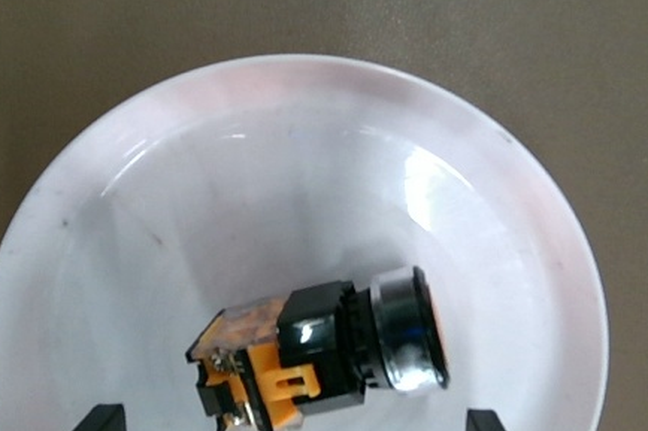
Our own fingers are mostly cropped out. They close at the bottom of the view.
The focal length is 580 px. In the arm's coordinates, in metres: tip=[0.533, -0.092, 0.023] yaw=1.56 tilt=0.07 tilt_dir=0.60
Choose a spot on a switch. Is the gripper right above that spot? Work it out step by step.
Switch: at (314, 357)
Going straight down, the gripper lands at: (301, 422)
Gap right in the picture ≈ 0.004 m
Gap up in the picture ≈ 0.025 m
Picture right, in the arm's axes = (cos(yaw), sin(yaw)) = (cos(1.56), sin(1.56)) = (0.011, 1.000)
Picture up, in the arm's axes = (-sin(yaw), cos(yaw)) = (-1.000, 0.011)
Move = gap right × picture right + gap up × picture up = 0.004 × (0.011, 1.000) + 0.025 × (-1.000, 0.011) = (-0.025, 0.004) m
New position = tip + move = (0.533, -0.092) + (-0.025, 0.004) = (0.508, -0.088) m
Length of the move = √((-0.025)² + 0.004²) = 0.025 m
Lined up (within 0.02 m)? 0.025 ≥ 0.02, so no
